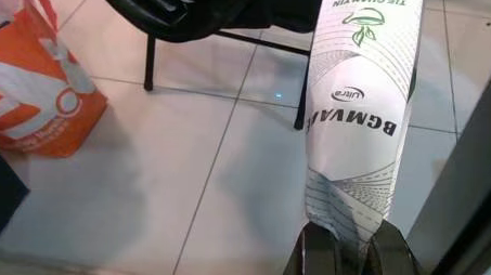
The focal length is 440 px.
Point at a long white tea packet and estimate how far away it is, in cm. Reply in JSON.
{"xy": [365, 86], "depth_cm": 9.4}
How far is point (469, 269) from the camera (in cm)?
54.4
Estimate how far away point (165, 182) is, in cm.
96.2
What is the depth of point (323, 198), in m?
0.092
